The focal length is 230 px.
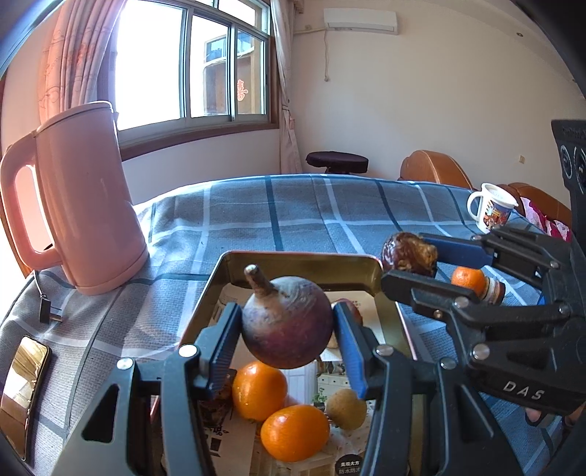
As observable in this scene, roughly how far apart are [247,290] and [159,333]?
98 mm

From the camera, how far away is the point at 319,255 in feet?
0.667

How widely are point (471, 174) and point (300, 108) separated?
2084mm

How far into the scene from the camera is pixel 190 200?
0.336 m

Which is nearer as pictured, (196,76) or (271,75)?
(196,76)

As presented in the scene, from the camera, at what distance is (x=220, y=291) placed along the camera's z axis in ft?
0.670

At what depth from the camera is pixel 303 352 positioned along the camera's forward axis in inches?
3.72

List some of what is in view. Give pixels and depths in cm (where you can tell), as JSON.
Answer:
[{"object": "stem", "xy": [260, 282], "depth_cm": 10.0}, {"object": "small pale brown fruit", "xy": [346, 407], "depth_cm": 10.5}, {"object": "white mug", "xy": [492, 212]}, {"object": "open tin box", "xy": [293, 261], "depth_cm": 21.0}, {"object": "pink kettle", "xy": [83, 198]}, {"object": "checked blue tablecloth", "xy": [293, 212], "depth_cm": 34.2}]

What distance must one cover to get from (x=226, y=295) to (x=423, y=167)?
1.596 metres

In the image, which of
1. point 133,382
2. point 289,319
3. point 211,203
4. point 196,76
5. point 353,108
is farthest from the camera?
point 353,108

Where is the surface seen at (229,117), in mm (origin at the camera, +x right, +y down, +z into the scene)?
(-449, -1049, 1500)

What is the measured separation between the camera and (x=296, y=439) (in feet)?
0.279

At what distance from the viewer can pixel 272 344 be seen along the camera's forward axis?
0.093 m

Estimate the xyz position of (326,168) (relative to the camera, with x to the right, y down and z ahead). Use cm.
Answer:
(38.9, -78.6, 203.5)

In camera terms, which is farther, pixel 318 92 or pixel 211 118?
pixel 318 92

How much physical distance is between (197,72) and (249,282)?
1.655 metres

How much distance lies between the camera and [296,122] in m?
2.245

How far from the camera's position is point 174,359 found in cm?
6.8
